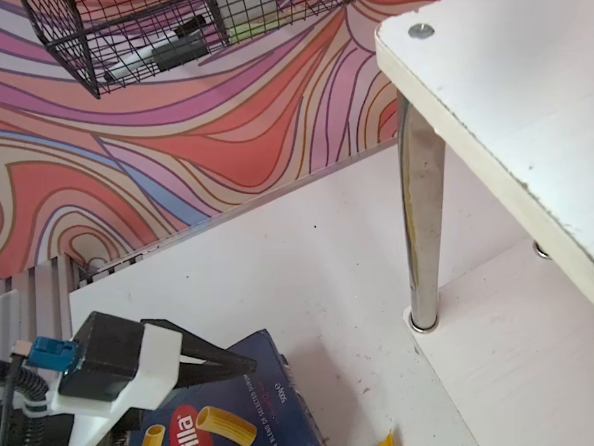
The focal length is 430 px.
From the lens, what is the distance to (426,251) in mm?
321

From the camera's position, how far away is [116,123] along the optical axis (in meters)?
0.59

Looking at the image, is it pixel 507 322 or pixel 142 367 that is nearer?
pixel 142 367

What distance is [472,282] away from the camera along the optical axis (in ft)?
1.38

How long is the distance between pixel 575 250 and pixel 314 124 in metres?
0.57

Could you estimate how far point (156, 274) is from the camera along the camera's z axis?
62.5 cm

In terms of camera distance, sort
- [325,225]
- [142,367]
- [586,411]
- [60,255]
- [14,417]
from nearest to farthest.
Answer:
[142,367], [14,417], [586,411], [325,225], [60,255]

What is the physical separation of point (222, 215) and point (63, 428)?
1.520 ft

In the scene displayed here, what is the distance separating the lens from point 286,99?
0.64 metres

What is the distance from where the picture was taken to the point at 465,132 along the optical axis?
0.16 m

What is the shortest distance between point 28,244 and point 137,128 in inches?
8.42

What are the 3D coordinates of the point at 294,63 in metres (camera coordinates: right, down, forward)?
(0.003, -0.199, 0.606)

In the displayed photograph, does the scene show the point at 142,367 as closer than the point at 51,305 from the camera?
Yes

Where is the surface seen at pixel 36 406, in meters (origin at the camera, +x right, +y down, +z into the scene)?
(-0.133, 0.092, 0.256)

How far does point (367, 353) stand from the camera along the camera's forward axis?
0.48 m

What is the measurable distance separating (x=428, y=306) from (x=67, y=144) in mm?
468

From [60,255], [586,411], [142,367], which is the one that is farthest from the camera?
[60,255]

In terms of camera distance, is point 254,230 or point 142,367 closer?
point 142,367

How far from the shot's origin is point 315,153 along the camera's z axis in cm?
70.8

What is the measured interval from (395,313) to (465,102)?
36.2 cm

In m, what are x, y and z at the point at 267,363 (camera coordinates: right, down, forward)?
(-0.025, 0.128, 0.423)

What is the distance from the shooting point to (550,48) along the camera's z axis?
0.18 meters

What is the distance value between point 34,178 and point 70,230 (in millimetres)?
86
